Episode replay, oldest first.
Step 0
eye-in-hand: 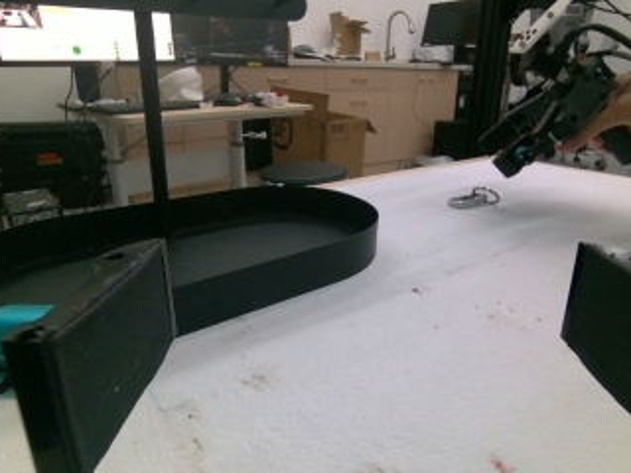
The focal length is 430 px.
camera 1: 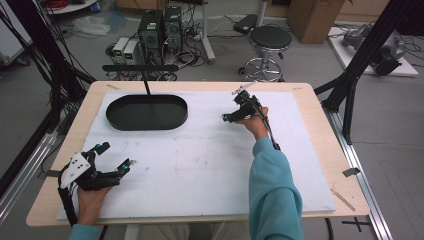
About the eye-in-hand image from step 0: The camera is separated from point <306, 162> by 159.2 cm.
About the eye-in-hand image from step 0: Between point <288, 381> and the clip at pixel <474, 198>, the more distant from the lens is the clip at pixel <474, 198>.
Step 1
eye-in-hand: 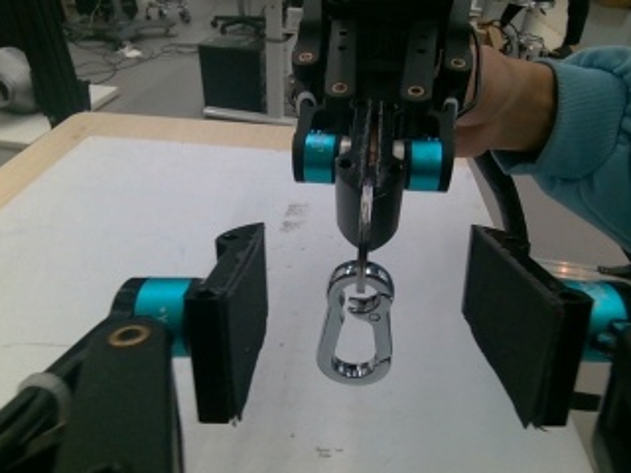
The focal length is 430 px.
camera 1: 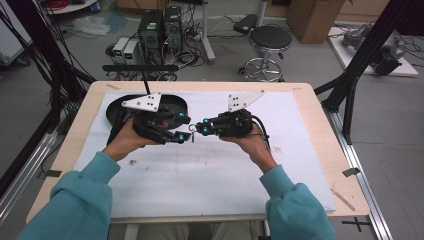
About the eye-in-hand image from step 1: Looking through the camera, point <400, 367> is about 30.9 cm away.
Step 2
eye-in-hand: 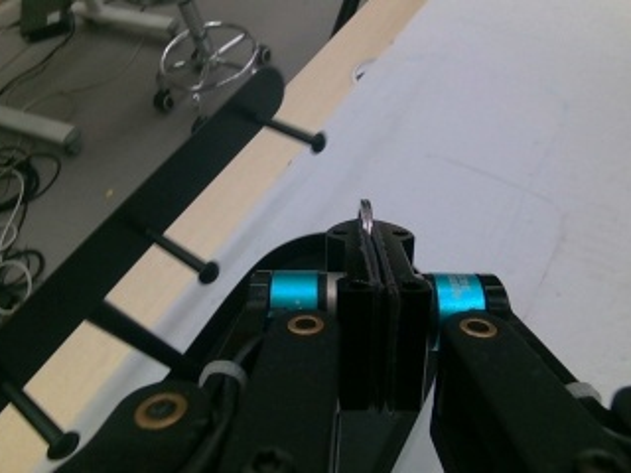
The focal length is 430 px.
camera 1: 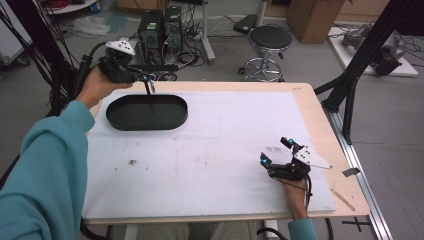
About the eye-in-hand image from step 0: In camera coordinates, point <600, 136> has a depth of 39.8 cm.
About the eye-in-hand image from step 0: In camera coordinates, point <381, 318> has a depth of 25.5 cm.
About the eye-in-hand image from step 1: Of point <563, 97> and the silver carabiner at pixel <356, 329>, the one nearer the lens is point <563, 97>.
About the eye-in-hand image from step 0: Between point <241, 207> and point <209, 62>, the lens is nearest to point <241, 207>.
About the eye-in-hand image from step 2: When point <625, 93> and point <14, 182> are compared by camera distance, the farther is point <14, 182>.
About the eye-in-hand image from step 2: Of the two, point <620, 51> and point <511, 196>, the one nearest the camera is point <511, 196>.
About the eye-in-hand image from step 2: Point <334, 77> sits 49.7 cm from the camera.
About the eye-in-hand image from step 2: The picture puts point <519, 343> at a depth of 6.7 cm.
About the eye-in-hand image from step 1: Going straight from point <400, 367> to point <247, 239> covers 24.0 cm.
